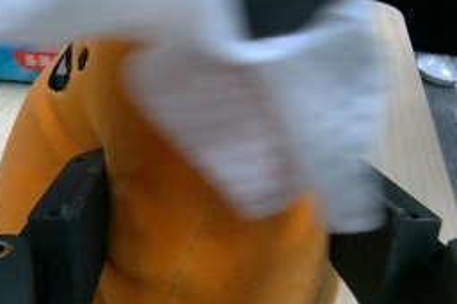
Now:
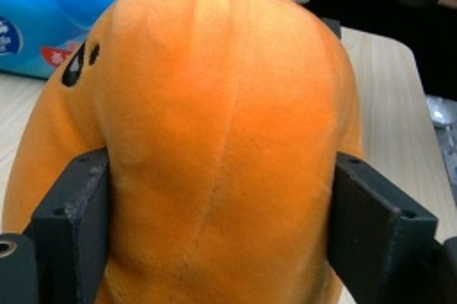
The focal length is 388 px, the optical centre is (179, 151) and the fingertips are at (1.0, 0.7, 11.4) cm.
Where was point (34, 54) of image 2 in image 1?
[7, 58]
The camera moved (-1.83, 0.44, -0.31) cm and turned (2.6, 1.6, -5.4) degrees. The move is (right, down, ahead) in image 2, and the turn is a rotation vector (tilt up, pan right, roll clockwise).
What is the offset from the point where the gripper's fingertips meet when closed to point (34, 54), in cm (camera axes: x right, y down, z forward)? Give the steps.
Match in image 1: (7, 58)
Lens distortion: small
Corrected for the turn = (7, 58) rotated by (-2.6, -1.6, 5.4) degrees = (5, 59)
Parallax in x = 5 - 34 = -29 px
Pixels from centre = 5 - 179 = -174 px
Depth = (focal length × move right - pixels from centre × move ahead) / parallax = (388 × (-1.83) - (-174) × (-0.31)) / (-29) = (-710.04 - 53.94) / (-29) = -763.98 / (-29) = 26.3 cm
Right of the camera = (x - centre x) × depth / focal length = (34 - 179) × 26.3 / 388 = -9.8 cm
Down from the camera = (y - centre y) × depth / focal length = (54 - 151) × 26.3 / 388 = -6.6 cm
Offset = (right, down, depth) - fingertips = (-9.8, -6.6, 26.3) - (1.0, 0.7, 11.4) = (-10.8, -7.3, 14.9) cm
If I closed now, would that point be between the fingertips? no
